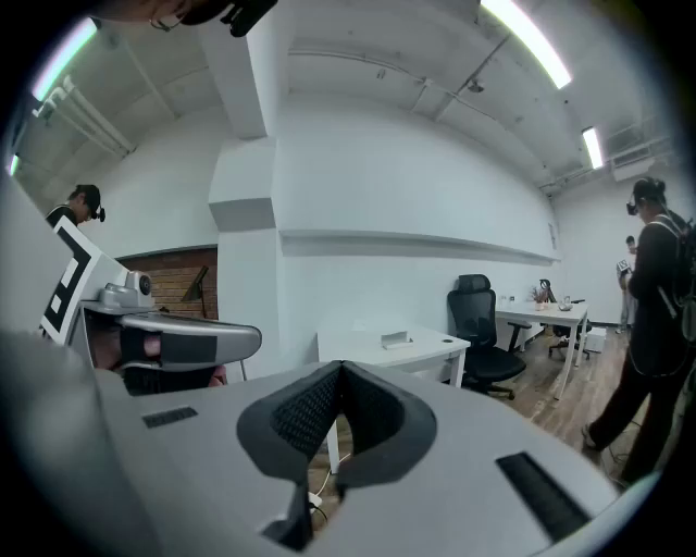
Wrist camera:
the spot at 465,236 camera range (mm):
1276
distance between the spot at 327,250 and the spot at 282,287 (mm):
421
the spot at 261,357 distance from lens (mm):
889
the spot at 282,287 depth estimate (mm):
1057
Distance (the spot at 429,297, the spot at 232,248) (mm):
1536
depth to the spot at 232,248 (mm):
898
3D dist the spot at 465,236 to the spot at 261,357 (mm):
1862
